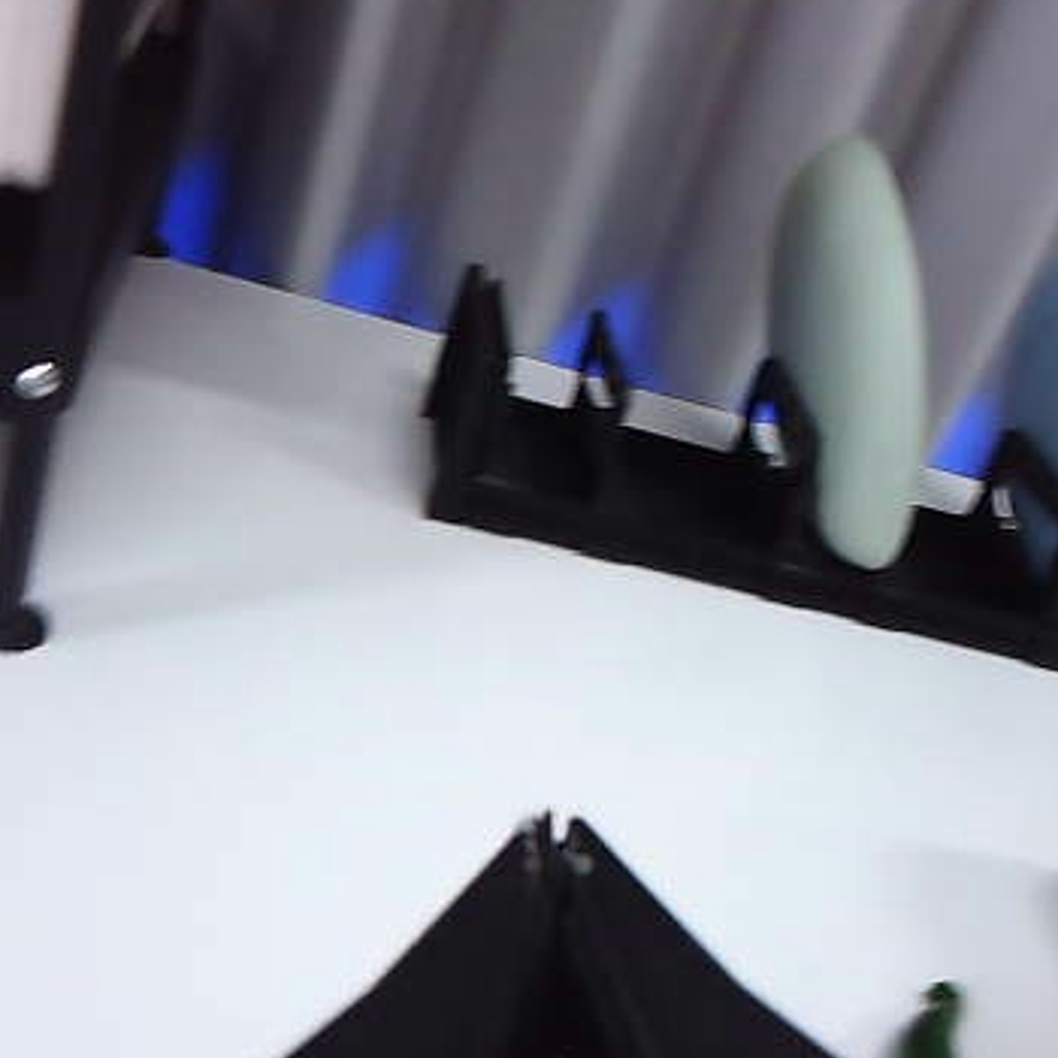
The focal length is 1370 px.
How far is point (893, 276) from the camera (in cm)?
54.8
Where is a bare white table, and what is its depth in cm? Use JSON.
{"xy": [173, 802], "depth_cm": 40.4}
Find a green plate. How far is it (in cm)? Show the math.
Position in the image: (850, 349)
Edge pixels: (840, 137), (855, 566)
Size in the image = √((855 − 840)² + (566 − 137)²) = 429 px
Real size ≈ 18.7 cm
Distance = focal length × real size / size in the image = 1370 × 18.7 / 429 = 59.7 cm
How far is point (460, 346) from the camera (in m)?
0.62
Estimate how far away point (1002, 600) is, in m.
0.68
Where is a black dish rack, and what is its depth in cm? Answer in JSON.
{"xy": [684, 503], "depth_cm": 65.1}
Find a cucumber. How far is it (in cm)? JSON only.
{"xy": [941, 1056], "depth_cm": 39.9}
